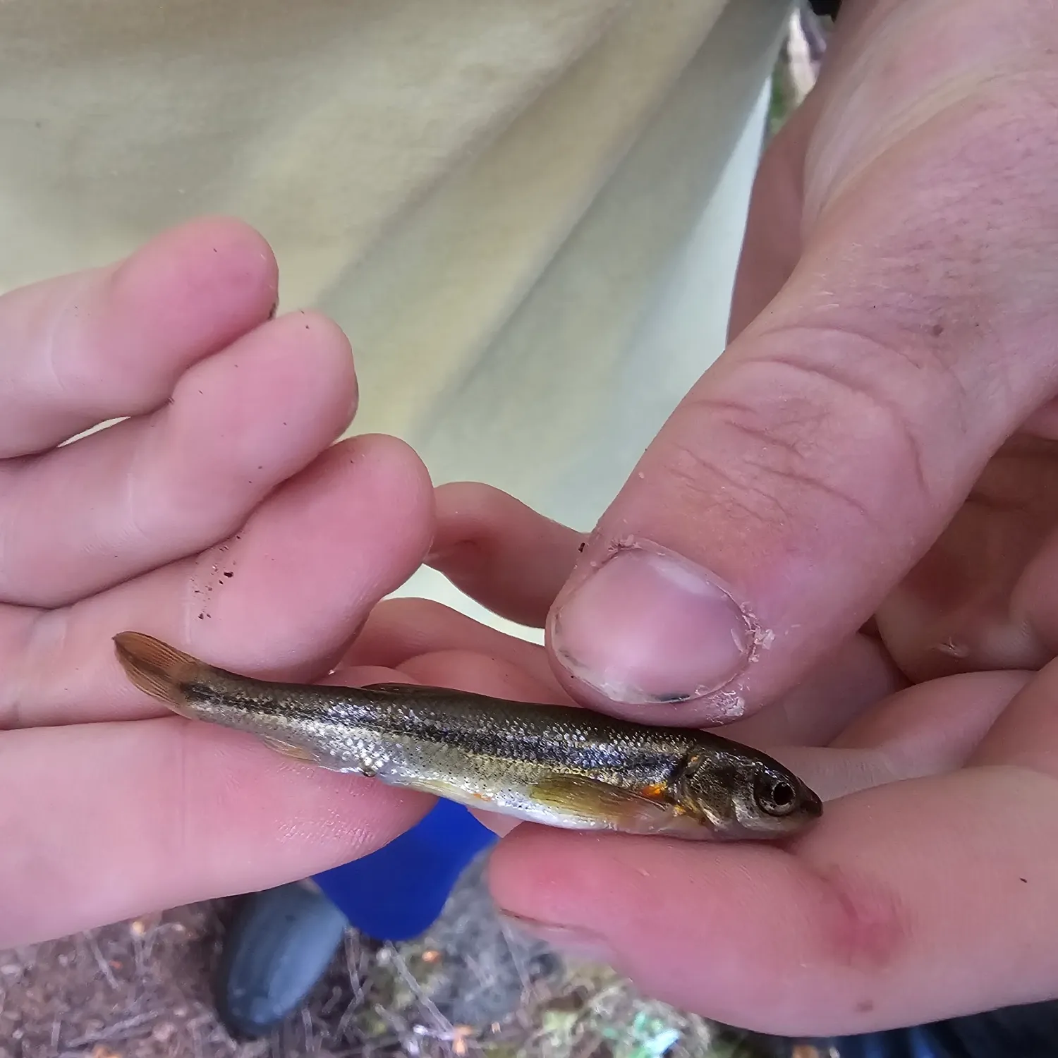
How much distance separates the camera from the speckled fish body?
=> About 12.5 cm.
What's the actual width across the speckled fish body?
=> Looks like 0.9 cm.
What is the longest dimension of the speckled fish body?
=> It's 6.0 cm long.
